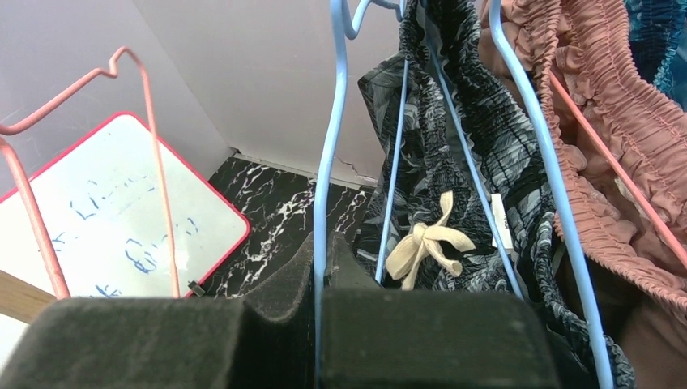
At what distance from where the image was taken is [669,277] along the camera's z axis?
170 millimetres

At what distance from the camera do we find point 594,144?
23.1cm

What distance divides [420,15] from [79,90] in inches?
24.84

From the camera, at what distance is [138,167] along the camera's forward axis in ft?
1.92

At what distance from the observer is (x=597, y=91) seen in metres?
0.22

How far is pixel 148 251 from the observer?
0.58 meters

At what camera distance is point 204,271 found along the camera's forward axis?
0.60m

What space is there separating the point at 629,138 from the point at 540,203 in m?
0.08

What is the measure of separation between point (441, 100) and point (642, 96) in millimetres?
113

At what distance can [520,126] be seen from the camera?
0.709ft

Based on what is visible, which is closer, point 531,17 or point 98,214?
point 531,17

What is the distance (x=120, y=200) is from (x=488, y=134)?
1.878 feet

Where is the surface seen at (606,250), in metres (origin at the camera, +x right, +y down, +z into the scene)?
(0.145, 0.029, 0.192)

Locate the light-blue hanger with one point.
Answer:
[329, 146]

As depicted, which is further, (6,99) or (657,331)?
(6,99)

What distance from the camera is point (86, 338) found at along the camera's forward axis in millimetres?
31

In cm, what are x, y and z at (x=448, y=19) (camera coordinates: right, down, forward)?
(6.9, -11.7, 23.0)

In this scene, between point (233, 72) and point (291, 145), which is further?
point (291, 145)
